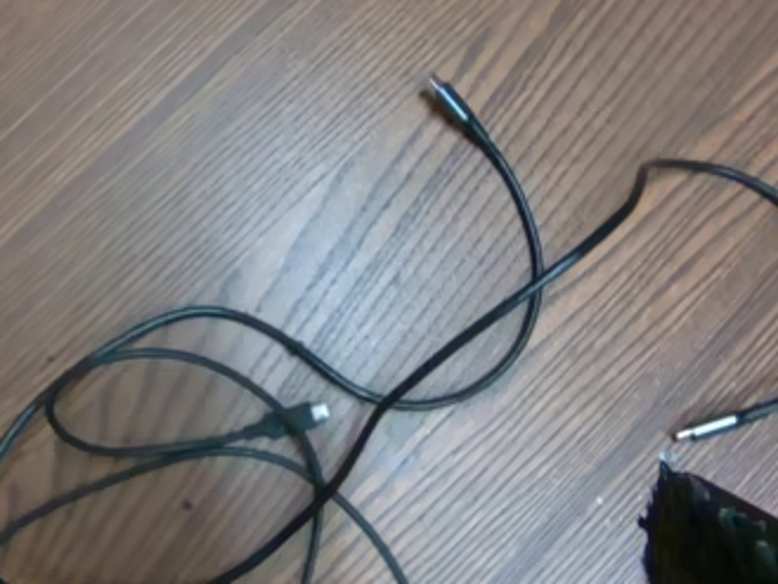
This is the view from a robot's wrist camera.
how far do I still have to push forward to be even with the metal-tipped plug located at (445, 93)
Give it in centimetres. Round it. Around 32 centimetres forward.
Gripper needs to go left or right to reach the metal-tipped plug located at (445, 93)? Easy: right.
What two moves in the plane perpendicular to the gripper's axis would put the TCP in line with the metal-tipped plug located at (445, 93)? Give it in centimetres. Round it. You'd move 8 centimetres right and 4 centimetres down.
